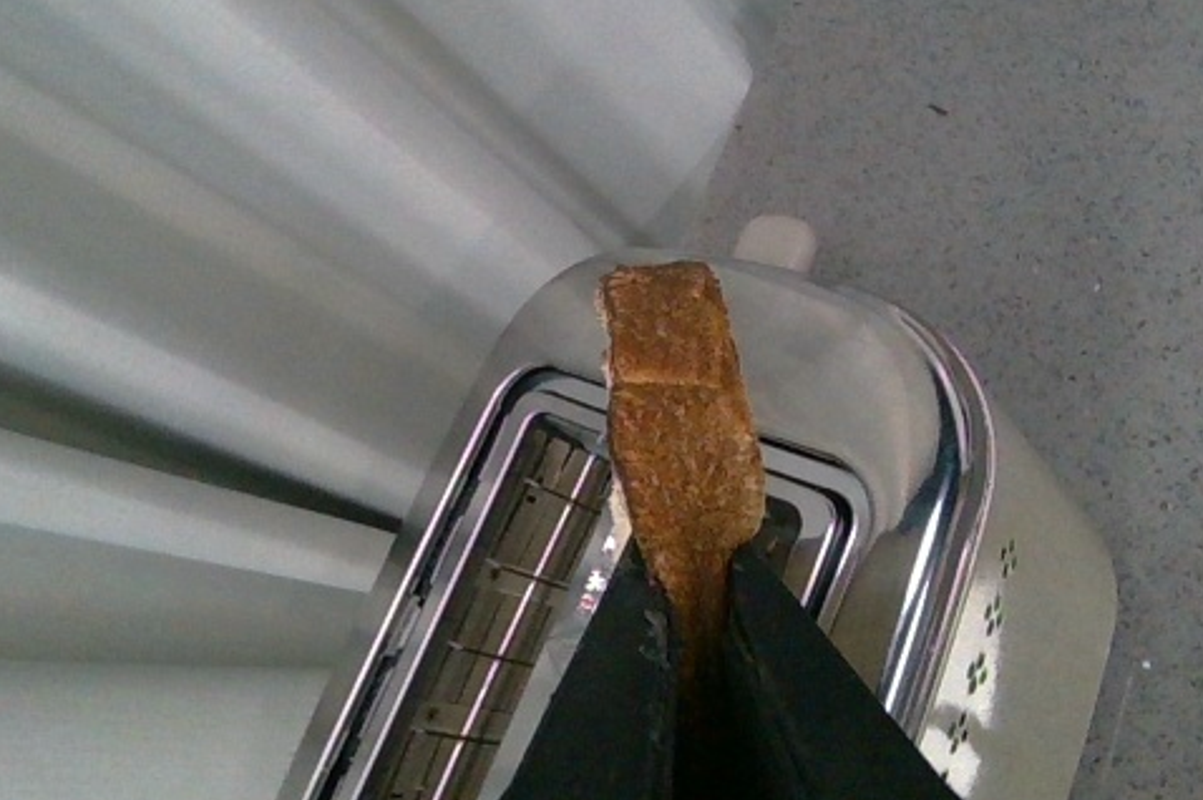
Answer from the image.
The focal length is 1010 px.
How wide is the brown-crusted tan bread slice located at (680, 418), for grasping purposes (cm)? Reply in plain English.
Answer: The estimated width of the brown-crusted tan bread slice located at (680, 418) is 1.4 cm.
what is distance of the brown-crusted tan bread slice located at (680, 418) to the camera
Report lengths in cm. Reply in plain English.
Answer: The brown-crusted tan bread slice located at (680, 418) is at a depth of 9.7 cm.
